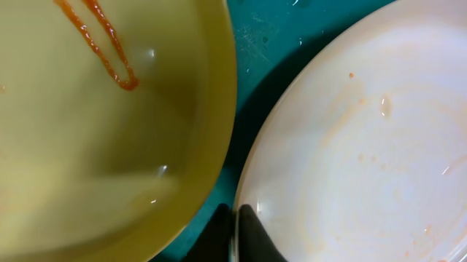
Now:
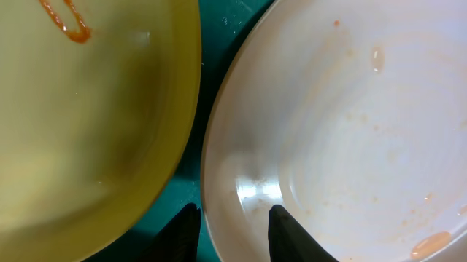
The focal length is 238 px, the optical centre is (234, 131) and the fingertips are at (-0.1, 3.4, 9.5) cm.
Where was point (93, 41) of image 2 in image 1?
[139, 89]
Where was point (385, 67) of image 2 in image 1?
[392, 113]
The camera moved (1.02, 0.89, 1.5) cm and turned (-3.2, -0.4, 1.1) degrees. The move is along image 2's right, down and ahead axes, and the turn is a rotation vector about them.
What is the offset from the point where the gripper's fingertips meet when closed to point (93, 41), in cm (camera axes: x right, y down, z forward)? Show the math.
Match in image 1: (139, 89)
Lens distortion: small
Without the rotation = (139, 89) rotated by (3.2, 0.4, -1.1) degrees = (139, 77)
Parallax in x = 139 - 93 = 46 px
Pixels from centre = 139 - 234 = -95 px
Depth = (focal length * move right - pixels from centre * move ahead) / parallax = (238 * 1.02 - (-95) * 1.5) / 46 = (242.76 - (-142.5)) / 46 = 385.26 / 46 = 8.4 cm
Right of the camera = (x - centre x) * depth / focal length = (93 - 234) * 8.4 / 238 = -5.0 cm
Down from the camera = (y - centre y) * depth / focal length = (41 - 131) * 8.4 / 238 = -3.2 cm
Offset = (right, down, depth) - fingertips = (-5.0, -3.2, 8.4) - (-0.1, 3.4, 9.5) = (-4.9, -6.6, -1.1) cm
Between the fingers? no
